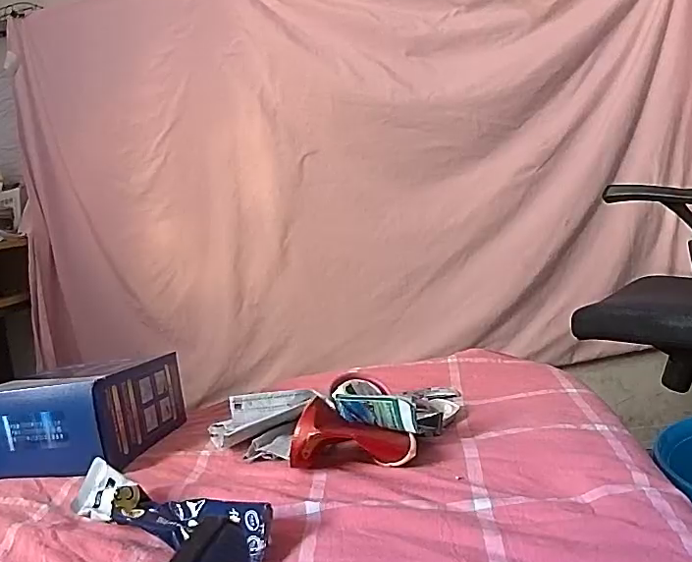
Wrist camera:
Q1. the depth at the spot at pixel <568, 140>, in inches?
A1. Approximately 52.9 in

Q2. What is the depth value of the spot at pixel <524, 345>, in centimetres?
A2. Approximately 139.7 cm

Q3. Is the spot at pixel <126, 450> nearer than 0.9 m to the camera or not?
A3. Yes

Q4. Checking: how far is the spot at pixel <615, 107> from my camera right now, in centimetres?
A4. Approximately 130.7 cm

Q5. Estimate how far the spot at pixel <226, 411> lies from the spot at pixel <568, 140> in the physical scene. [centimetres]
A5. Approximately 108.2 cm

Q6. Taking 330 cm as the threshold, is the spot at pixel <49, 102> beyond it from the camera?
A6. No

